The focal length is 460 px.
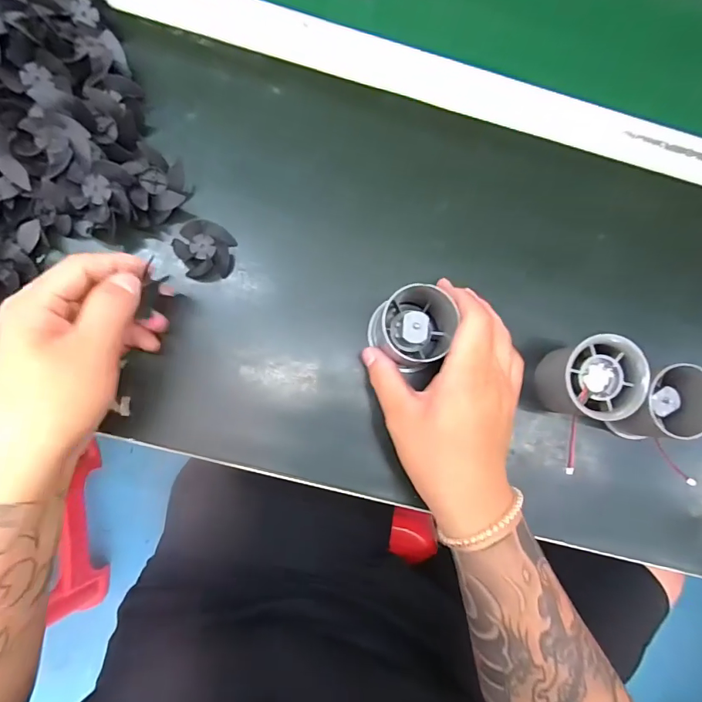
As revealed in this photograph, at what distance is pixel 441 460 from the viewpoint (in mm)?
285

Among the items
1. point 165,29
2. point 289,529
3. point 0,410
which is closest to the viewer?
point 0,410

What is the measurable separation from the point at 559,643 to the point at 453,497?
0.118 m

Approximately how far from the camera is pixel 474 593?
292mm

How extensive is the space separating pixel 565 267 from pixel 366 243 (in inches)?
6.57

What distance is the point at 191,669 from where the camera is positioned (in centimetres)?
32.8

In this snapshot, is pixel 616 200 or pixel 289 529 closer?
pixel 616 200

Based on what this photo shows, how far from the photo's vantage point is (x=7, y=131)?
11.45 inches

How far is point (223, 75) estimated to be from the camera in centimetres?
35.9

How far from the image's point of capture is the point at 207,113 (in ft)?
1.161

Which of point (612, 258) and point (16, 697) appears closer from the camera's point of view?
point (16, 697)

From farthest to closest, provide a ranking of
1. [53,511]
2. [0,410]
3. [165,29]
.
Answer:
[165,29] > [53,511] > [0,410]

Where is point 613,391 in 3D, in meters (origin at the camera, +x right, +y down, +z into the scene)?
(0.178, 0.029, 0.310)

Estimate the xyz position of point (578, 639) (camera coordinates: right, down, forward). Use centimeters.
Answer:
(15.2, 19.3, 28.9)

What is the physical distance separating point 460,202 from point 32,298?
31.9 cm

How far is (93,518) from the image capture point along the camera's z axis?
0.979 meters

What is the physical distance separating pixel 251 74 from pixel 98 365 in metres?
0.246

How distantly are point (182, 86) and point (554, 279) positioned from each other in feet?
1.065

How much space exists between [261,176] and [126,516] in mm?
943

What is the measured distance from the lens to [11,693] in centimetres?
26.9

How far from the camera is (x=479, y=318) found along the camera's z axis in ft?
0.944

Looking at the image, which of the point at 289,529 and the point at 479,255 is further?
the point at 289,529

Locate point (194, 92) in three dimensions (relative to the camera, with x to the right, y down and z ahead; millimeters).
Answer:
(-115, -187, 355)
